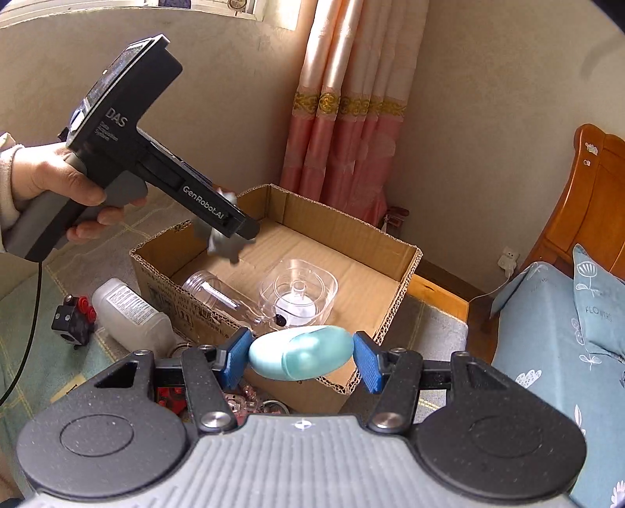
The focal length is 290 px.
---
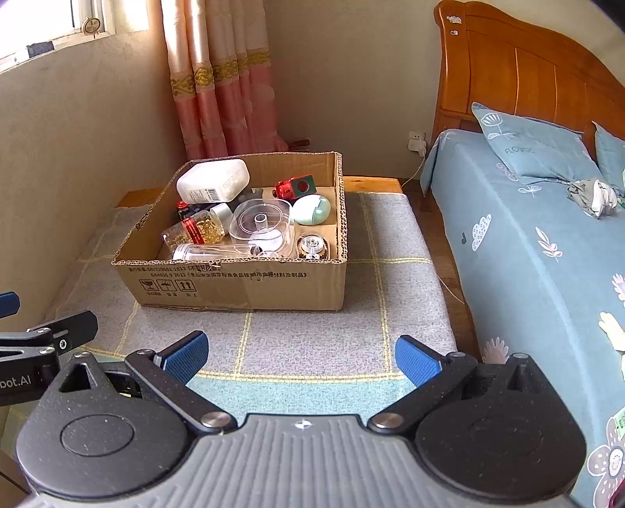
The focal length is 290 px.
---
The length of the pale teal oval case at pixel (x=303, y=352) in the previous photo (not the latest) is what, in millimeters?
around 46 mm

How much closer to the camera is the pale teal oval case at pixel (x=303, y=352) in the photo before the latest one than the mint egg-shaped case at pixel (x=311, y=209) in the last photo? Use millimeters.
268 mm

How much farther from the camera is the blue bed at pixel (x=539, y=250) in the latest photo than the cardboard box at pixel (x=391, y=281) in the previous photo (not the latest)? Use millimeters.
108 mm

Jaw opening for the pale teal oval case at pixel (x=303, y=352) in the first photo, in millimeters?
around 23 mm

